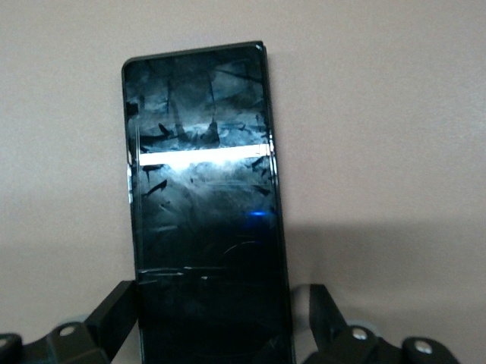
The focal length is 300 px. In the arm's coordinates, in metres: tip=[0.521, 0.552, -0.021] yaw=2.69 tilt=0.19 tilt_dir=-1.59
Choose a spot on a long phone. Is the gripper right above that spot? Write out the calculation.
Long phone: at (203, 211)
Spot straight below the gripper: (225, 290)
Error right in the picture ≈ -0.005 m
Error up in the picture ≈ 0.045 m
Picture right, in the arm's axes = (cos(yaw), sin(yaw)) = (cos(2.69), sin(2.69)) = (-0.900, 0.436)
Picture up, in the arm's axes = (-sin(yaw), cos(yaw)) = (-0.436, -0.900)
Move = error right · picture right + error up · picture up = -0.005 · (-0.900, 0.436) + 0.045 · (-0.436, -0.900) = (-0.015, -0.043) m
Goal = tip + move = (0.521, 0.552) + (-0.015, -0.043) = (0.506, 0.509) m
Distance to move = √((-0.015)² + (-0.043)²) = 0.046 m
Lined up (within 0.02 m)? 0.046 ≥ 0.02, so no
